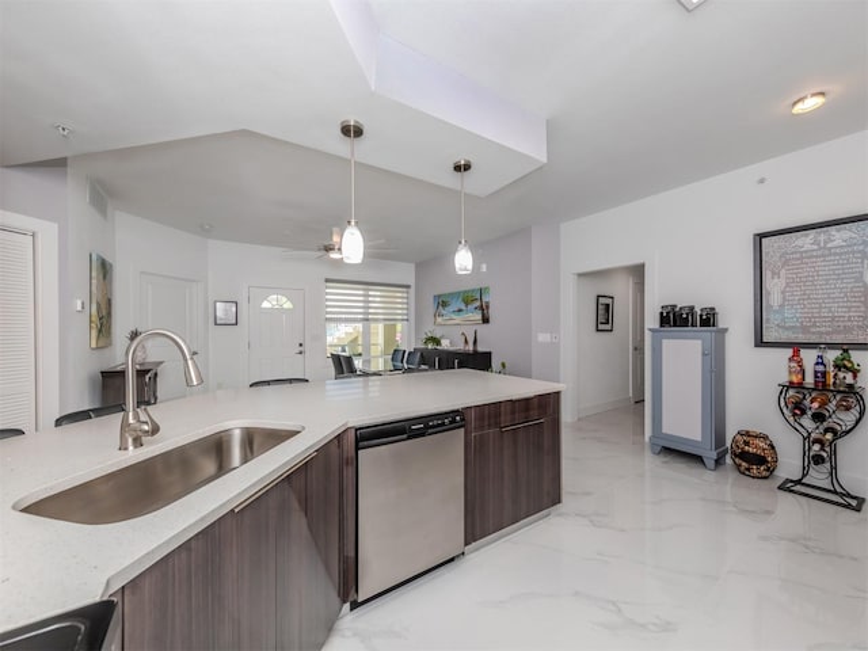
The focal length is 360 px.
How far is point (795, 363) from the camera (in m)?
2.689
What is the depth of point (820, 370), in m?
2.572
